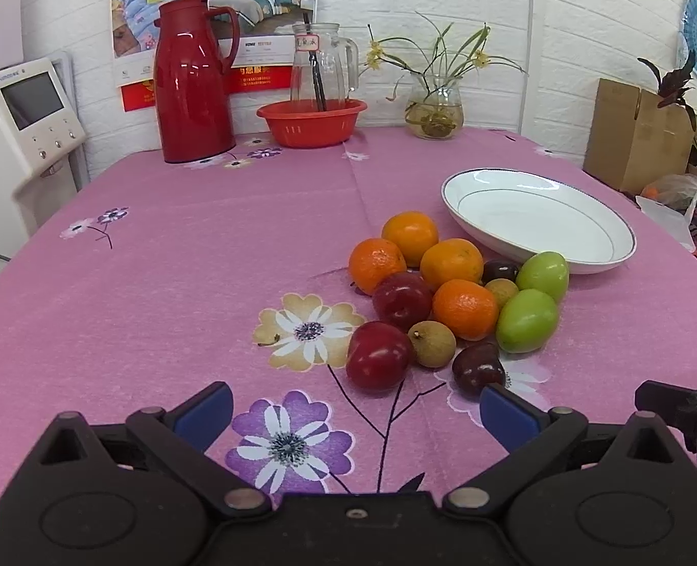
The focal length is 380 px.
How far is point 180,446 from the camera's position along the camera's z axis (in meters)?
0.07

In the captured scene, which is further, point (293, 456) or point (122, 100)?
point (122, 100)

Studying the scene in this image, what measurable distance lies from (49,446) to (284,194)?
39.1 cm

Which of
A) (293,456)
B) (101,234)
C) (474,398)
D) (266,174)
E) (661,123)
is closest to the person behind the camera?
(293,456)

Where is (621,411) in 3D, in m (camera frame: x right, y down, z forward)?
(0.165, 0.077, 0.177)

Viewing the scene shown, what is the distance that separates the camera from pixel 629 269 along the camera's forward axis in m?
0.30

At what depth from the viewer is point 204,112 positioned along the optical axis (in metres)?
0.56

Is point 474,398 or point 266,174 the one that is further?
point 266,174

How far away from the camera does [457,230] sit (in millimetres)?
348

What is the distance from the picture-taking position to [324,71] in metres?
0.55

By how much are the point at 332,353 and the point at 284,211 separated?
0.21m

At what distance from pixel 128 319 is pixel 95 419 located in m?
0.09

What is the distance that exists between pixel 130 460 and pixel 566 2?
0.97 meters

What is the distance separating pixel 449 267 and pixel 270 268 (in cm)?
14.3

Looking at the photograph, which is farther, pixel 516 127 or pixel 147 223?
pixel 516 127

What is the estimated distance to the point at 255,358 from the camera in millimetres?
225

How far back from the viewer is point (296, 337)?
238 millimetres

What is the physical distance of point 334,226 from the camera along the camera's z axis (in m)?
0.36

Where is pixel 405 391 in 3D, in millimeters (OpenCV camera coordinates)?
(32, 60, 203)

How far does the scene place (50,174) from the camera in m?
0.54

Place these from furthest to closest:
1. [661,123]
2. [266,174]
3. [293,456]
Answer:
[661,123], [266,174], [293,456]

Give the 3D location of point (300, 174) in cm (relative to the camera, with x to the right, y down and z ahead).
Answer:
(-6.4, -14.3, 48.6)

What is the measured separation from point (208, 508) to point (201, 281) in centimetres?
25.7
